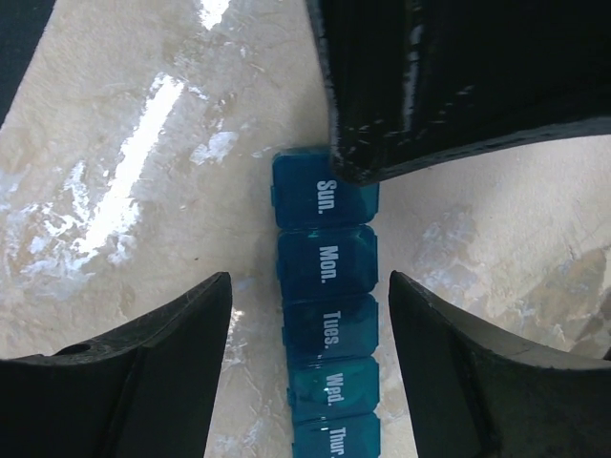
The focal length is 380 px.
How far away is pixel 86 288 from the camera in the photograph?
158mm

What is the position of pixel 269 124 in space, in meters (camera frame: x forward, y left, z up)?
(0.155, 0.018, 0.045)

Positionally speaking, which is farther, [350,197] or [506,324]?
[506,324]

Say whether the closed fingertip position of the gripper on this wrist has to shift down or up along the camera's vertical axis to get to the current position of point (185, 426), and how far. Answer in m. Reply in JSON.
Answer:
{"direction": "down", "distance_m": 0.031}

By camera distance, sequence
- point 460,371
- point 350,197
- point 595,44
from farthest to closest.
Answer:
point 350,197, point 460,371, point 595,44

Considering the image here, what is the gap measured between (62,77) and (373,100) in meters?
0.121

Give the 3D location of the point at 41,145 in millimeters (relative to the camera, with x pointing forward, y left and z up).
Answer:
(143, 105, 34)

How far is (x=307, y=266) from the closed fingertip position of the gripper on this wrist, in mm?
7

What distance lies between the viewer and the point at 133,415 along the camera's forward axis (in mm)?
68

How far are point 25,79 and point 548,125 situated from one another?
16.9cm

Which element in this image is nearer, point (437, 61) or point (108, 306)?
point (437, 61)

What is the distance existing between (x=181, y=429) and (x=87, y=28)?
0.142 metres

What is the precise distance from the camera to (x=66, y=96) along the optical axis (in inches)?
5.54

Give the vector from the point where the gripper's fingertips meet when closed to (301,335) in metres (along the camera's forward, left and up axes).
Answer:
(0.003, 0.003, -0.023)

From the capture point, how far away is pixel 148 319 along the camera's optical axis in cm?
9.4

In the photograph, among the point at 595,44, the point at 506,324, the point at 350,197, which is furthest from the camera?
the point at 506,324

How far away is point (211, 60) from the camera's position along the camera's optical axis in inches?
5.74

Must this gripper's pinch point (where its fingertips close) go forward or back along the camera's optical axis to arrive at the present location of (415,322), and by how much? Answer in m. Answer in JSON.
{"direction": "back", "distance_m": 0.037}

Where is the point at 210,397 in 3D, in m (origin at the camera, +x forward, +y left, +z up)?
(0.118, 0.033, -0.052)

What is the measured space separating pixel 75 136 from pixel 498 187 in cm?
18.4

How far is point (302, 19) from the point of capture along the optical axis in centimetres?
14.8

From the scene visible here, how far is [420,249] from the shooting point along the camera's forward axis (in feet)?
0.583

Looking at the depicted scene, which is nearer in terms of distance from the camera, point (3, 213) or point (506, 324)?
point (3, 213)

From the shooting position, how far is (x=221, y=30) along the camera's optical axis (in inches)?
5.66

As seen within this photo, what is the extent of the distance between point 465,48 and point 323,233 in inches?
3.38

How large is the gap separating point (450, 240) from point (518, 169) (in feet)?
0.153

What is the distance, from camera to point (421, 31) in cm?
7.3
